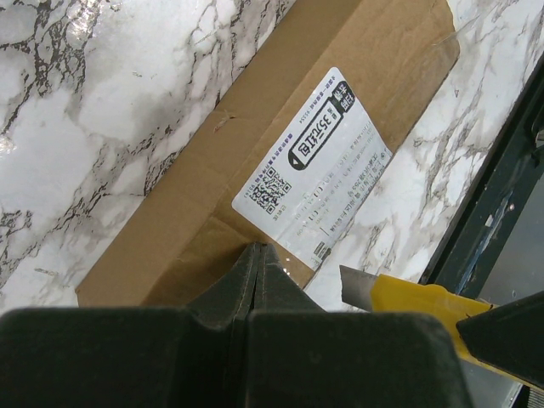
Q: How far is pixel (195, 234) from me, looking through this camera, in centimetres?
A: 12.8 cm
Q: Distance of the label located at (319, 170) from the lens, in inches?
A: 6.1 in
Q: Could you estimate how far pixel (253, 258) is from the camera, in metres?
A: 0.120 m
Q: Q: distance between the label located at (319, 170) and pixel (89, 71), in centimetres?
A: 11.7 cm
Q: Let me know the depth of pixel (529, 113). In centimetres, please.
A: 41.7 cm
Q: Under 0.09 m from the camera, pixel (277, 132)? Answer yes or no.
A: no
